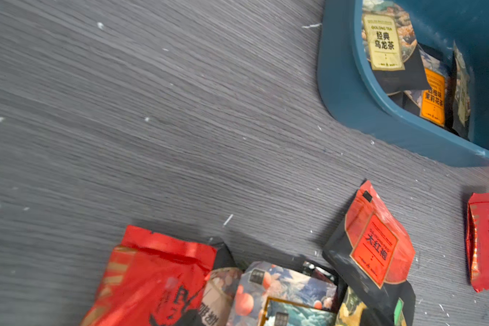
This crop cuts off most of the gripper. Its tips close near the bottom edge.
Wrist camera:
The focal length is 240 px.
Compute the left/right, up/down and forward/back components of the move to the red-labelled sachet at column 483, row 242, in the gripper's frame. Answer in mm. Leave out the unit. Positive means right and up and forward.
+237, -91, +159

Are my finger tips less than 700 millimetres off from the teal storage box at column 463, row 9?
yes

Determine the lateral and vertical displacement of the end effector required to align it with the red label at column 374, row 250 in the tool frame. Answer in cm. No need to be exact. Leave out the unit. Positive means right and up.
+8, -5

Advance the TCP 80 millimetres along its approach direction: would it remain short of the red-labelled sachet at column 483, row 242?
yes

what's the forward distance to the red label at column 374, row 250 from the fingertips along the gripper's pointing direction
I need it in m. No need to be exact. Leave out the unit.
0.10

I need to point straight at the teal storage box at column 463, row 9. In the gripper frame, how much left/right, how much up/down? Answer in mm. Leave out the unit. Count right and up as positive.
+196, +128

